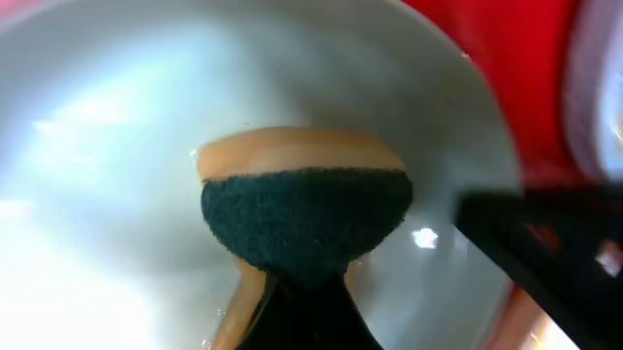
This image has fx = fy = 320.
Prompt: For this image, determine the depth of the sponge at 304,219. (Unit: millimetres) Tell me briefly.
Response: In camera coordinates, the sponge at 304,219 has a depth of 82 millimetres.

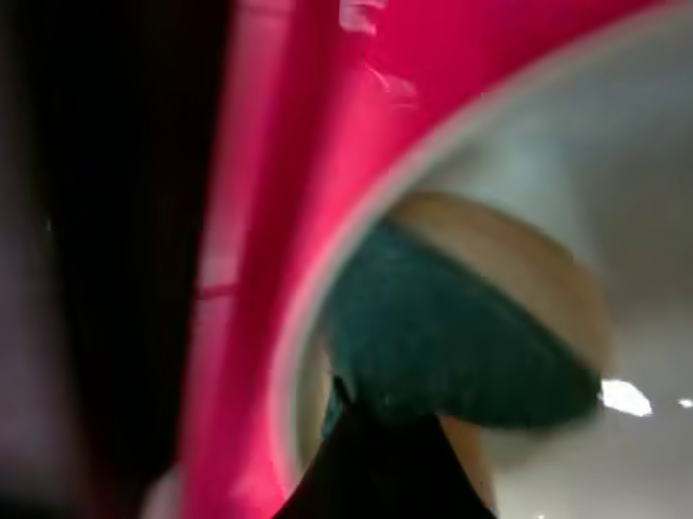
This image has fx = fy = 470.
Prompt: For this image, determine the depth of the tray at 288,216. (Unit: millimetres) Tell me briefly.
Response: In camera coordinates, the tray at 288,216 has a depth of 101 millimetres.

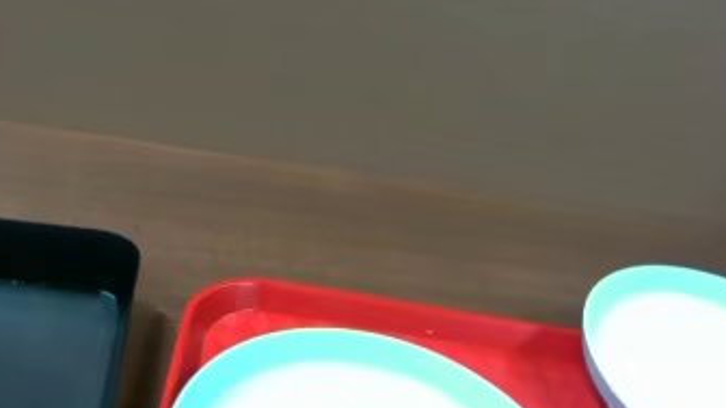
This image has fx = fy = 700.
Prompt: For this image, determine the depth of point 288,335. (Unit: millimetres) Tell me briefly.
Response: In camera coordinates, point 288,335 has a depth of 361 millimetres.

